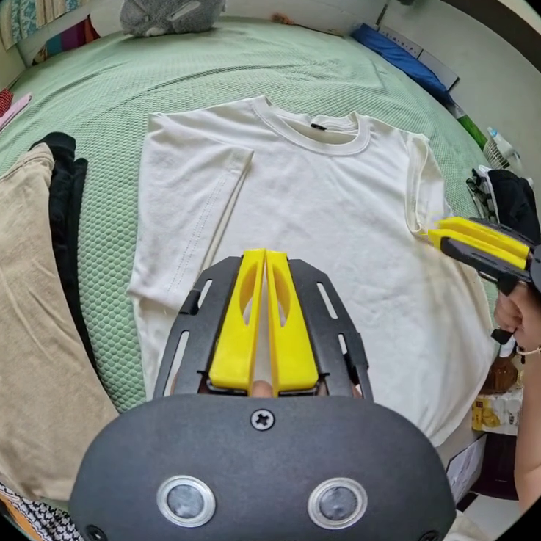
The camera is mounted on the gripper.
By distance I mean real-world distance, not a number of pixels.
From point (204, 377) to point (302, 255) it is 17 centimetres.
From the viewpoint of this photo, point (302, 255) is 21 centimetres away.
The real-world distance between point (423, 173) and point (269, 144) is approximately 28 centimetres.
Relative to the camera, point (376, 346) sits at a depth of 20 centimetres.
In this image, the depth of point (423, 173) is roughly 29 centimetres.
